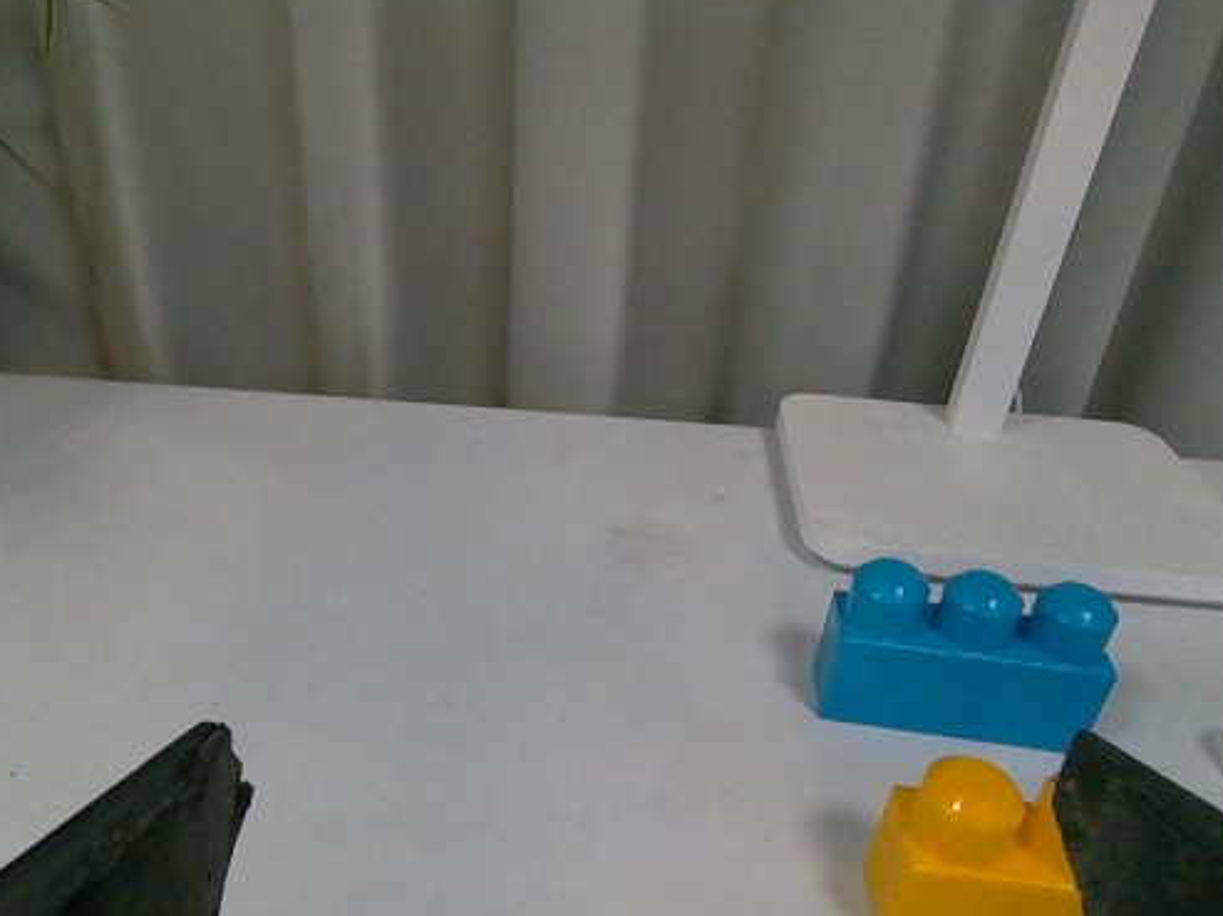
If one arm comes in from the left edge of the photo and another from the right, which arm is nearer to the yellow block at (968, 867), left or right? right
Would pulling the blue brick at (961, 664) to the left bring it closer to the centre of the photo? yes
